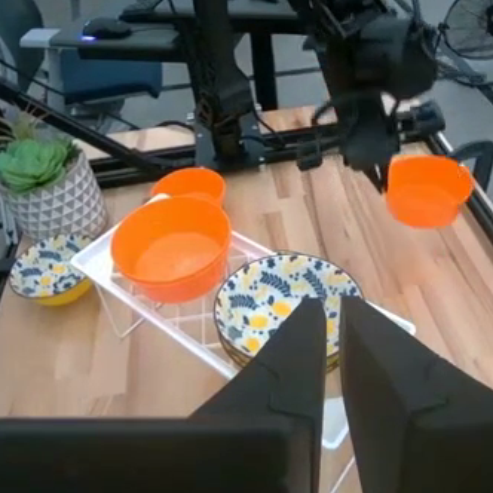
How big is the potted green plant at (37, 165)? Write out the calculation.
Physical size ≈ 17.8 cm
Edge pixels: (17, 119), (67, 232)
Size in pixels = √((67 - 17)² + (232 - 119)²) = 124 px
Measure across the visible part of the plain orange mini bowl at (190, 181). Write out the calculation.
Physical size ≈ 10.8 cm
Edge pixels: (161, 179), (224, 188)
Size in pixels = √((224 - 161)² + (188 - 179)²) = 64 px
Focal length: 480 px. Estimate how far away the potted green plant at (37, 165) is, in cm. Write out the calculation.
Distance = focal length × physical size / size in pixels = 480 × 17.8 / 124 = 68.9 cm
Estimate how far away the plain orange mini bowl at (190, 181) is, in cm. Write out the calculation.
Distance = focal length × physical size / size in pixels = 480 × 10.8 / 64 = 81.0 cm
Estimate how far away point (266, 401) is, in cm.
6.1
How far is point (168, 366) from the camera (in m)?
0.599
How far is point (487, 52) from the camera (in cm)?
272.1
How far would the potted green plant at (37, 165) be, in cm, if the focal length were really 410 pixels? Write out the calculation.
Distance = focal length × physical size / size in pixels = 410 × 17.8 / 124 = 58.9 cm
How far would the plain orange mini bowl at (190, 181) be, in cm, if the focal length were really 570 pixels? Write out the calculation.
Distance = focal length × physical size / size in pixels = 570 × 10.8 / 64 = 96.2 cm
